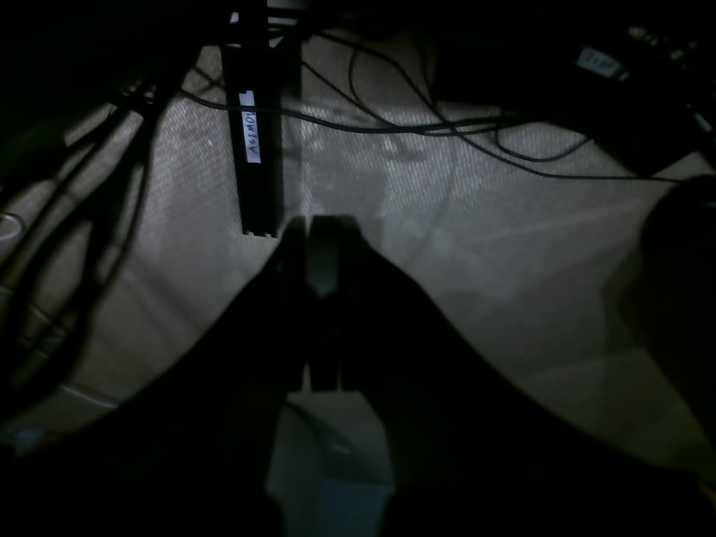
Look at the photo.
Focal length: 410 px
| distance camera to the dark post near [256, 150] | 541 millimeters |
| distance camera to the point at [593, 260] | 668 millimeters |
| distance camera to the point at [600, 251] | 656 millimeters |
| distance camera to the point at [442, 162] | 565 millimeters |
